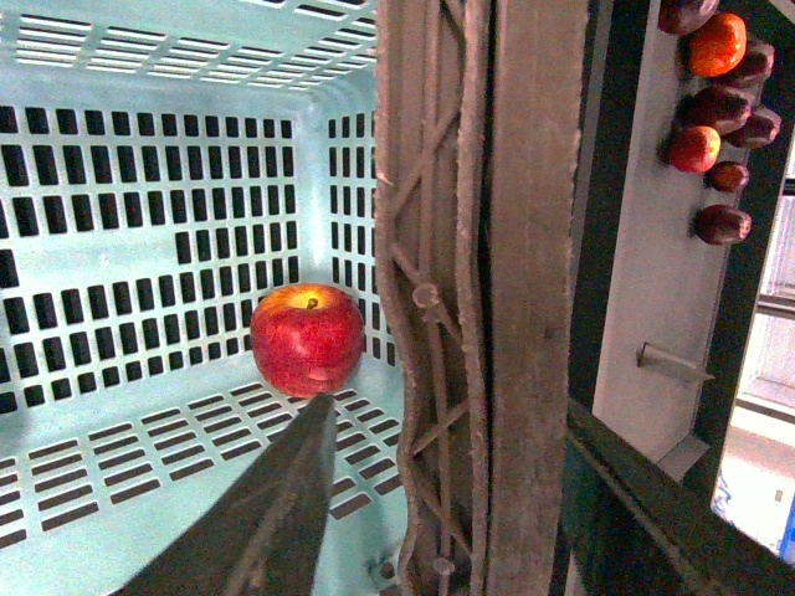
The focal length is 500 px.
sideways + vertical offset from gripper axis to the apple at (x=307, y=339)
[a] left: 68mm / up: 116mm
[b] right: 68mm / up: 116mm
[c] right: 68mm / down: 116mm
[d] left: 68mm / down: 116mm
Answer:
[d] left: 68mm / down: 116mm
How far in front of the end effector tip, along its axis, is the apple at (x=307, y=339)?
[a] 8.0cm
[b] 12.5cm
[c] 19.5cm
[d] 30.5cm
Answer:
[c] 19.5cm
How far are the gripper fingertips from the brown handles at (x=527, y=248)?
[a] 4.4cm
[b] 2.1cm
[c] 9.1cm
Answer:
[a] 4.4cm
